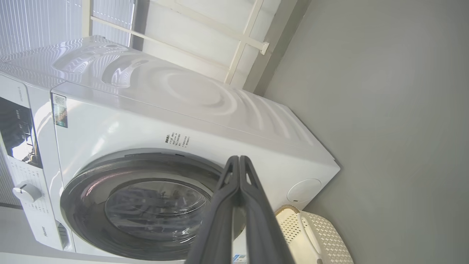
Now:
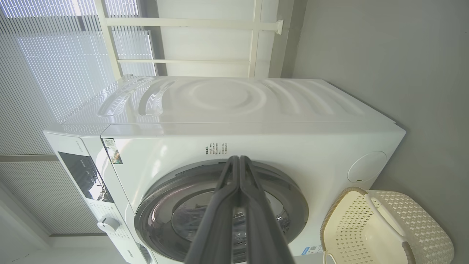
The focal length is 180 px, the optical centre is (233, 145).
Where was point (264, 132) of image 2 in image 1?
[227, 136]
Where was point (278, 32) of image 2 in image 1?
[262, 52]
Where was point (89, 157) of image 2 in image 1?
[29, 109]
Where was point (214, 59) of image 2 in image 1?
[197, 54]
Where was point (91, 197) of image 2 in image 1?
[14, 156]
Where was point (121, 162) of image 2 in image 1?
[65, 125]
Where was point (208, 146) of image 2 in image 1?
[169, 135]
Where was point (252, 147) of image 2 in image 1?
[212, 147]
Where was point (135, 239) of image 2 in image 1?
[55, 216]
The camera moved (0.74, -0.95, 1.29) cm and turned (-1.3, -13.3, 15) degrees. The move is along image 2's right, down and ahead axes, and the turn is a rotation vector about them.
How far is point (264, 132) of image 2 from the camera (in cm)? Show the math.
Same point in image 1: (227, 136)
Lens distortion: small
Corrected for the turn = (227, 136) rotated by (1.3, 13.3, -15) degrees = (266, 128)
Shift in y = 128 - 132 = -4 px, too small to triangulate
Depth by eye ≈ 39.9 cm
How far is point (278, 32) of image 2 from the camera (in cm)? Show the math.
Same point in image 1: (262, 52)
Lens distortion: small
Corrected for the turn = (262, 52) rotated by (1.3, 13.3, -15) degrees = (279, 32)
Shift in x = 279 - 278 = 1 px, too small to triangulate
Depth by eye ≈ 112.3 cm
